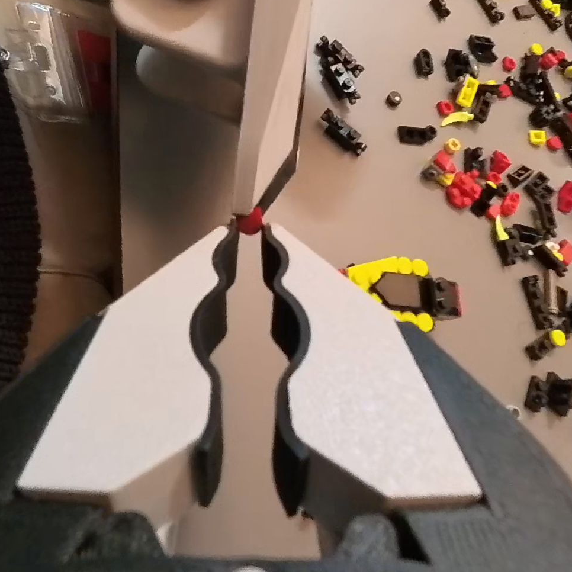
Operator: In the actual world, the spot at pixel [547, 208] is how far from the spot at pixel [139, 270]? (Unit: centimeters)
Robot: Around 23.0 centimeters.
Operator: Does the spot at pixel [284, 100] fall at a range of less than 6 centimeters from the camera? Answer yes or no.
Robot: No.
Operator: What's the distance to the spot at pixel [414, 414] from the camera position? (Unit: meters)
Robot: Estimated at 0.077 meters.
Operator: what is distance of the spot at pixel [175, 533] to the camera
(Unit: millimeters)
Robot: Close to 165 millimeters.
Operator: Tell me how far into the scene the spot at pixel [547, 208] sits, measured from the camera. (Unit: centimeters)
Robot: Maybe 28.0 centimeters.
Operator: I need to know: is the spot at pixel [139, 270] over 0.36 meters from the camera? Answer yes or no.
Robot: No.
